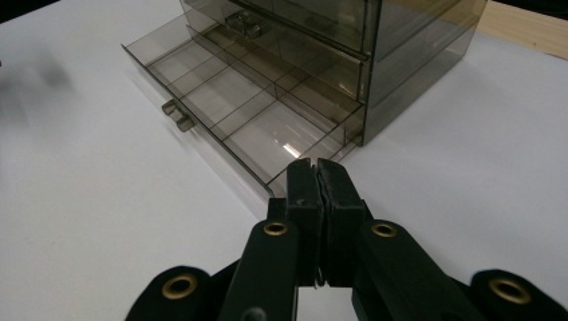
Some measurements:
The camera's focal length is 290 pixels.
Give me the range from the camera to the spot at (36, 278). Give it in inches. About 7 in
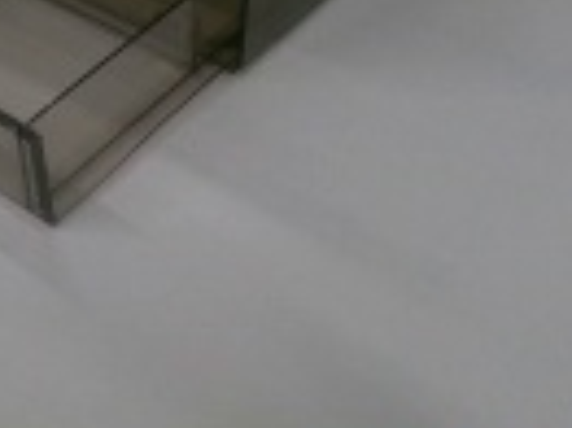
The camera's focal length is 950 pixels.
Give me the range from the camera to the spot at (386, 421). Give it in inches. About 8 in
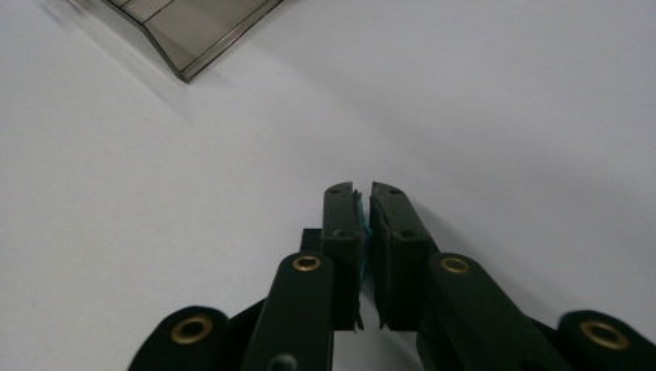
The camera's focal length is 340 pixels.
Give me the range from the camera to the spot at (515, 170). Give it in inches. About 5 in
